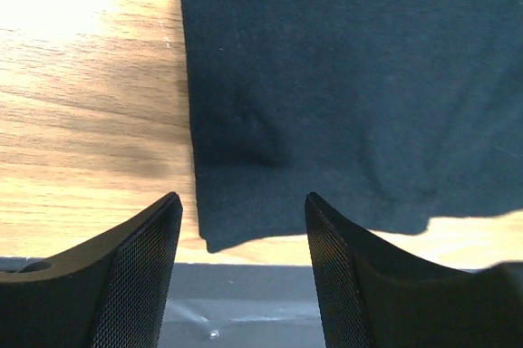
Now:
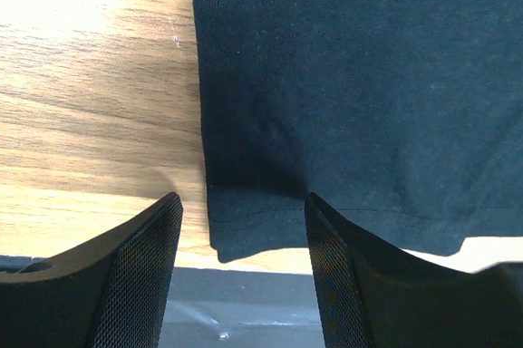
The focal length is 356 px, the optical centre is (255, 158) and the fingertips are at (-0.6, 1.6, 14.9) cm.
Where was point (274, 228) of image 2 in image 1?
[259, 216]
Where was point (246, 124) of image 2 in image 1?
[229, 116]
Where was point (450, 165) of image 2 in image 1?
[412, 149]
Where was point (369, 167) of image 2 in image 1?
[341, 153]
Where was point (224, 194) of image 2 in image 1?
[211, 183]
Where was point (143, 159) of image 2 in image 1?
[136, 153]
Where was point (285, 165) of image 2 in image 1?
[266, 154]
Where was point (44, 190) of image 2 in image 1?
[42, 187]
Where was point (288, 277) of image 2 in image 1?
[274, 269]
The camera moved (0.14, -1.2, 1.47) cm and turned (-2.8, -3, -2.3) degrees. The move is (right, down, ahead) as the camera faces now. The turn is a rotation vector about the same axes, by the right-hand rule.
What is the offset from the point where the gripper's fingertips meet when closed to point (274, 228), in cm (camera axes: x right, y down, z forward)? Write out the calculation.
Match in image 1: (259, 216)
Lens distortion: small
With the camera's turn undone = (259, 216) rotated by (2.8, 3, 2.3) degrees = (276, 199)
Parallax in y = 199 - 228 = -29 px
Pixels from centre = 199 - 158 = 41 px
Depth = (focal length * move down - pixels from centre * move ahead) / parallax = (356 * (-1.2) - 41 * 1.47) / (-29) = (-427.2 - 60.27) / (-29) = -487.47 / (-29) = 16.8 cm
Right of the camera = (x - centre x) * depth / focal length = (274 - 255) * 16.8 / 356 = 0.9 cm
Down from the camera = (y - centre y) * depth / focal length = (228 - 158) * 16.8 / 356 = 3.3 cm
Offset = (right, down, depth) - fingertips = (0.9, 3.3, 16.8) - (-0.6, 1.6, 14.9) = (1.5, 1.7, 1.9) cm
Would the fingertips close on that exact spot? no
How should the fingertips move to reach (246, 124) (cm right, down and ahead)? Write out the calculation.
Match in image 1: (229, 116)
Lens distortion: small
With the camera's turn undone = (229, 116) rotated by (2.8, 3, 2.3) degrees = (250, 98)
Parallax in y = 98 - 124 = -26 px
Pixels from centre = 98 - 158 = -60 px
Depth = (focal length * move down - pixels from centre * move ahead) / parallax = (356 * (-1.2) - (-60) * 1.47) / (-26) = (-427.2 - (-88.2)) / (-26) = -339 / (-26) = 13.0 cm
Right of the camera = (x - centre x) * depth / focal length = (246 - 255) * 13.0 / 356 = -0.3 cm
Down from the camera = (y - centre y) * depth / focal length = (124 - 158) * 13.0 / 356 = -1.2 cm
Offset = (right, down, depth) - fingertips = (-0.3, -1.2, 13.0) - (-0.6, 1.6, 14.9) = (0.3, -2.8, -1.9) cm
Would the fingertips close on that exact spot? no
